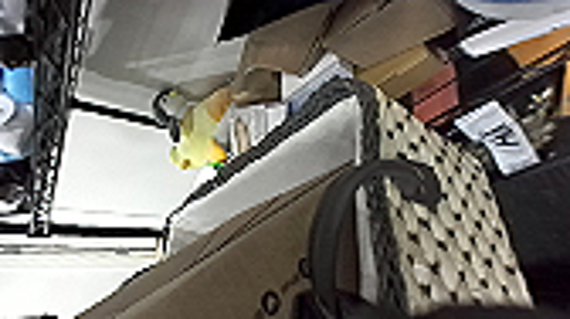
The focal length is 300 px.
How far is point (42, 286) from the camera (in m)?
2.393
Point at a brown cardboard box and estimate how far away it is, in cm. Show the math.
Position in the image: (378, 28)
Edges: (327, 33), (435, 33)
Size in pixels = 435 - 327 = 108 px
True size: about 13.7 cm
Depth = focal length * true size / size in pixels = 300 * 13.7 / 108 = 38.1 cm
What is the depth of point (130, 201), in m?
1.525
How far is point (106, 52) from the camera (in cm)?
70.9
